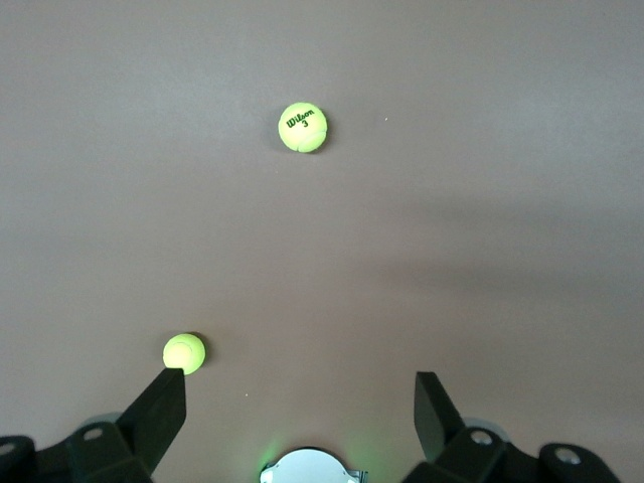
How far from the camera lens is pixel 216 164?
0.61 meters

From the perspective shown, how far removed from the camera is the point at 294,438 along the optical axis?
72.4cm

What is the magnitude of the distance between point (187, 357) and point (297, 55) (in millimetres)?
504

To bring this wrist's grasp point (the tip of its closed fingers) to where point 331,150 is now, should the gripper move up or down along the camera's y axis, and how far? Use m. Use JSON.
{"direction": "up", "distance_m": 0.208}

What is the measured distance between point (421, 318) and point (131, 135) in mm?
551

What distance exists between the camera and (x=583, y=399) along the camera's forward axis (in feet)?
2.21

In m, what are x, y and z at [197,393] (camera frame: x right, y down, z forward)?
(-0.234, 0.272, 0.712)

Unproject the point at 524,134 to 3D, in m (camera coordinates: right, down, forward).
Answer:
(0.297, -0.166, 0.576)

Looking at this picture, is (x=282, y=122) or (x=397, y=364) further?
(x=397, y=364)

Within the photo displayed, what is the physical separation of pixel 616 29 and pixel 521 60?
128mm

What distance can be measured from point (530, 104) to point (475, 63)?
0.10 meters

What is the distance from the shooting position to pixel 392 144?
0.59 meters

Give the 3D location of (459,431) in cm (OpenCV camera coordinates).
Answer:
(4.0, 5.5, 11.5)

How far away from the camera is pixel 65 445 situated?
10.7 centimetres

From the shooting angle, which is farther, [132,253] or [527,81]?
[132,253]

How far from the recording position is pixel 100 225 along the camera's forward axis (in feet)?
2.11

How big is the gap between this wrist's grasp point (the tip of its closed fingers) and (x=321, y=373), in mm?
549

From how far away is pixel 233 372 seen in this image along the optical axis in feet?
2.29

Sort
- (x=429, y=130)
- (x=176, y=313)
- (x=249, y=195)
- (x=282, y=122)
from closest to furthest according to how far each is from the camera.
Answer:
1. (x=282, y=122)
2. (x=429, y=130)
3. (x=249, y=195)
4. (x=176, y=313)

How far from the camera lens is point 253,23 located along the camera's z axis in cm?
55.8

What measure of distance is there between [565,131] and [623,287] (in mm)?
273

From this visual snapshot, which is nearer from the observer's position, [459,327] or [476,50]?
[476,50]

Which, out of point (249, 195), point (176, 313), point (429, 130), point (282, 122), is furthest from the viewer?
point (176, 313)

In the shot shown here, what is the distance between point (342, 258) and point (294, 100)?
255 mm

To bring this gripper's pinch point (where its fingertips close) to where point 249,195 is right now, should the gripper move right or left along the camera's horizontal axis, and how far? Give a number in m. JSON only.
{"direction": "left", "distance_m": 0.110}

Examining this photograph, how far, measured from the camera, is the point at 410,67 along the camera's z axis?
0.56 meters

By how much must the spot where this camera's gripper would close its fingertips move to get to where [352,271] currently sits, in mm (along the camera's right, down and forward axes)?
(55, -21, 476)
